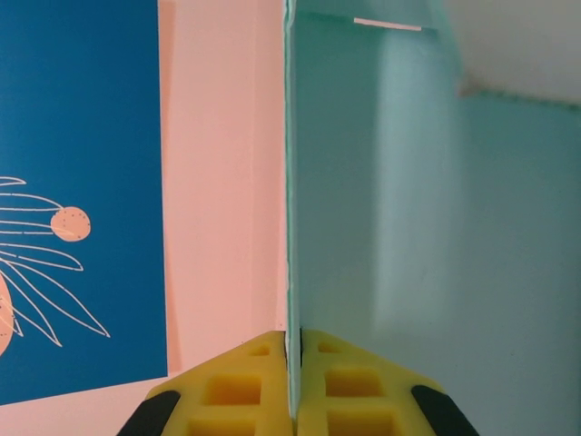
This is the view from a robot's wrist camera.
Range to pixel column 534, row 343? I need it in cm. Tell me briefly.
From the viewpoint of this photo, pixel column 534, row 343 is 14.1 centimeters away.
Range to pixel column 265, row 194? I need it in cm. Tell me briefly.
From the viewpoint of this photo, pixel column 265, row 194 is 41.8 centimeters away.
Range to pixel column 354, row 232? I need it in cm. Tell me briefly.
From the viewpoint of this photo, pixel column 354, row 232 is 13.1 centimeters away.
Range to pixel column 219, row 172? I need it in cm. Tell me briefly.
From the viewpoint of this photo, pixel column 219, row 172 is 39.8 centimeters away.
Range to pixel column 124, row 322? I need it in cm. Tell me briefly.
From the viewpoint of this photo, pixel column 124, row 322 is 39.5 centimeters away.
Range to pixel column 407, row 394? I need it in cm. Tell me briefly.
From the viewpoint of this photo, pixel column 407, row 394 is 6.1 centimeters away.
